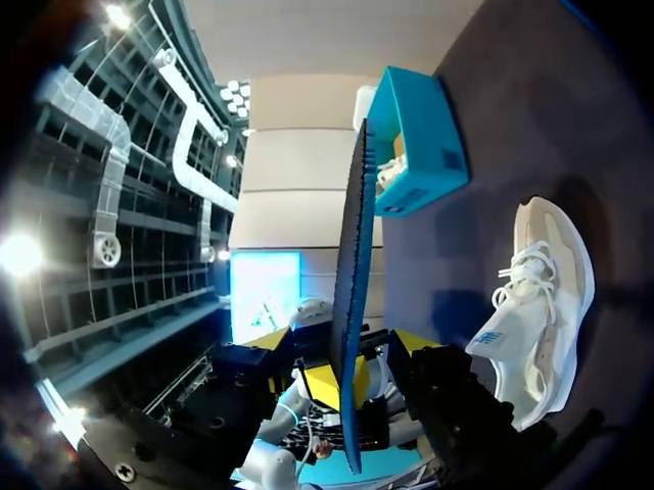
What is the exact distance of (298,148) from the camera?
7.176 ft

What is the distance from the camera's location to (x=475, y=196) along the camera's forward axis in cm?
34.3

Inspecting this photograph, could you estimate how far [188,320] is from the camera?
4693 mm

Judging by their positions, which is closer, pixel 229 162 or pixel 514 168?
pixel 514 168

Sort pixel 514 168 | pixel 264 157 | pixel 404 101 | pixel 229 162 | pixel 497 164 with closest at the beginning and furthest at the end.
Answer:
1. pixel 514 168
2. pixel 497 164
3. pixel 404 101
4. pixel 264 157
5. pixel 229 162

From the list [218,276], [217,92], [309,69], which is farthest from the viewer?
[218,276]

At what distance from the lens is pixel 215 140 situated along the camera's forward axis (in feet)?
15.965

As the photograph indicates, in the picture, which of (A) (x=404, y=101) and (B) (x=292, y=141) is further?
(B) (x=292, y=141)

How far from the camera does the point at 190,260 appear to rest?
529.7 cm

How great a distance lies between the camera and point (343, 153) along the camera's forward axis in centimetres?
224.4

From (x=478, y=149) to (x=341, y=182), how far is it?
2003 millimetres

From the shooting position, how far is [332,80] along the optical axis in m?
1.410

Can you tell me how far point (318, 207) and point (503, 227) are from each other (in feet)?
6.358

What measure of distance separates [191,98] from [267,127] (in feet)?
11.223

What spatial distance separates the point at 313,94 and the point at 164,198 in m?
4.622

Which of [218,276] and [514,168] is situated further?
[218,276]

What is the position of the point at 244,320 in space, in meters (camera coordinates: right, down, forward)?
(-0.850, 0.607, 1.692)

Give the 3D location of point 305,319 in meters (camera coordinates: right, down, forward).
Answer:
(-0.048, 0.090, 0.272)

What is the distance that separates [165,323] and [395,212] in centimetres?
609.3

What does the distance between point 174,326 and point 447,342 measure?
242.66 inches

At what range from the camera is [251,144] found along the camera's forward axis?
2.124 m

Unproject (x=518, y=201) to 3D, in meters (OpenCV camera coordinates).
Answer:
(0.268, -0.075, 0.238)

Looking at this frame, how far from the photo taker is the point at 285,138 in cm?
217.6
